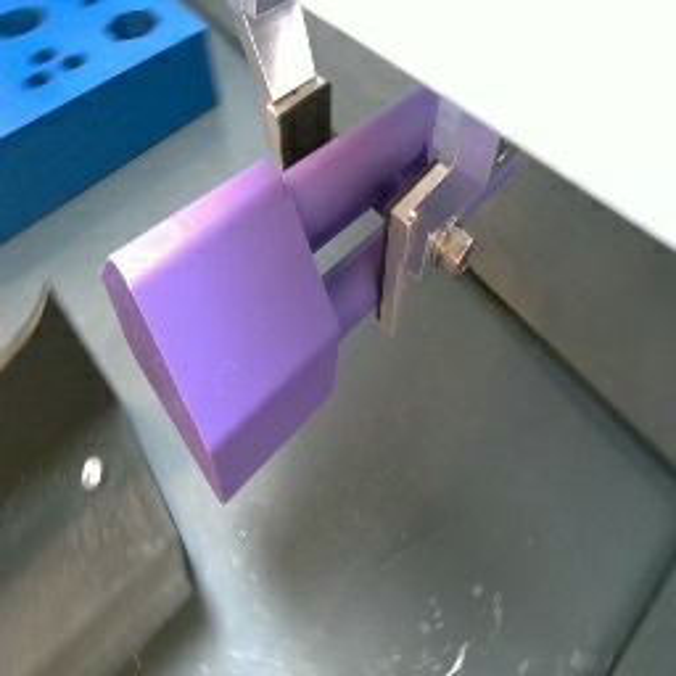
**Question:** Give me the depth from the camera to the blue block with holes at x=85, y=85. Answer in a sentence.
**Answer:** The depth is 29.0 centimeters.

